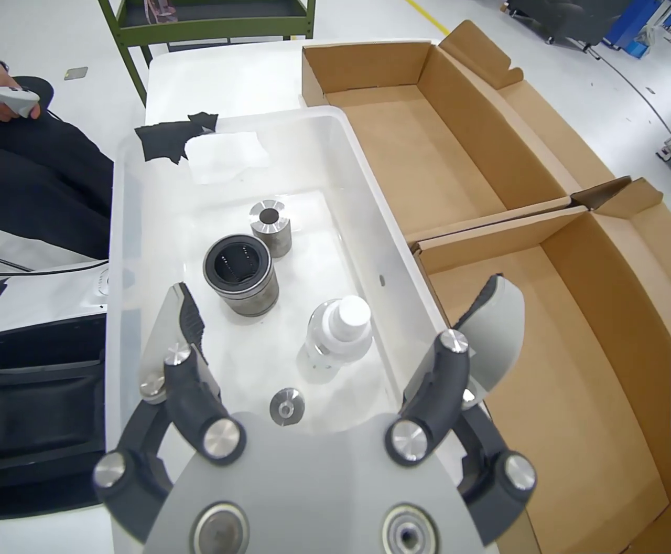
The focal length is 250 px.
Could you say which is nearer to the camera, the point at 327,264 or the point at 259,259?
the point at 259,259

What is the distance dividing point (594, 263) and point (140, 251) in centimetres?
43.2

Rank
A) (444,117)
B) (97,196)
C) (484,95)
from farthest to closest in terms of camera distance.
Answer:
(97,196), (444,117), (484,95)

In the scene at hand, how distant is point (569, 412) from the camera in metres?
0.220

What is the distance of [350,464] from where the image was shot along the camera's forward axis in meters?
0.053

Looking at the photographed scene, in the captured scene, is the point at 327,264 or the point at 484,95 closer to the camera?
the point at 327,264

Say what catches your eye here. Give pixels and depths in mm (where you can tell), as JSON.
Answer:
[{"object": "small flat metal disc", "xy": [287, 406], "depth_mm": 174}, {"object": "larger dark linear bearing", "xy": [242, 275]}, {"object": "small steel cylinder", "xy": [271, 226], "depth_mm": 229}]

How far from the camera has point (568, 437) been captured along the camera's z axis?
211mm

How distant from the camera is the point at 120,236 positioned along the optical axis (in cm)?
16.4

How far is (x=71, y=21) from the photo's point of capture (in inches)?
59.88

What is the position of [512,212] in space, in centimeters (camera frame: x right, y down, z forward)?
(18.2, -5.4, 23.2)

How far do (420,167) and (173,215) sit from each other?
0.315 m

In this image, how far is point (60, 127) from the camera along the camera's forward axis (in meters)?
0.475

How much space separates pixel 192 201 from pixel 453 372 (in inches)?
11.53

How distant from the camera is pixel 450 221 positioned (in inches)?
11.93

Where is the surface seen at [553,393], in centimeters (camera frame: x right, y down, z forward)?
(22.6, 12.3, 22.7)

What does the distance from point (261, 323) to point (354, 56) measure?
393 millimetres

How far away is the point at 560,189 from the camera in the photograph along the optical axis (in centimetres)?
25.2
